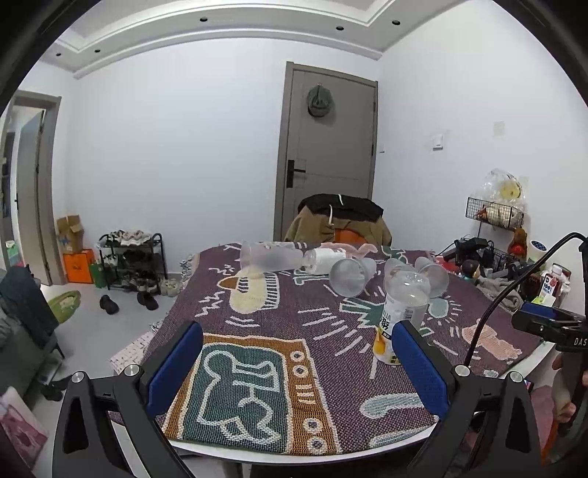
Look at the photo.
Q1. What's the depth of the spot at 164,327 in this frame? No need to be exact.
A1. Approximately 0.3 metres.

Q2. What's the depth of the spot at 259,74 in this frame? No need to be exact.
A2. Approximately 1.5 metres.

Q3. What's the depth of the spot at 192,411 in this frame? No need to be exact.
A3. Approximately 0.2 metres.

